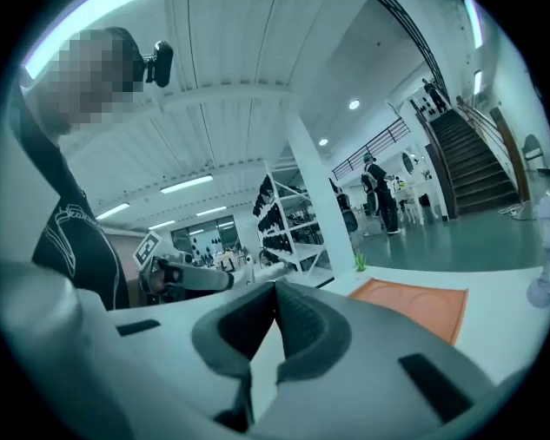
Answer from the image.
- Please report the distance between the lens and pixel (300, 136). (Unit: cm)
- 163.3 centimetres
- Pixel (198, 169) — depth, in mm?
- 2645 millimetres
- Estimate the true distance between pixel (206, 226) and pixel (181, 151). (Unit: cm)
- 364.3 centimetres
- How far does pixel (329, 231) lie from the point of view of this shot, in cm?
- 156.0 centimetres
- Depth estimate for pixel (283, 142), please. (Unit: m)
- 2.288 metres
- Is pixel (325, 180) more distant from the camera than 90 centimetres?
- yes
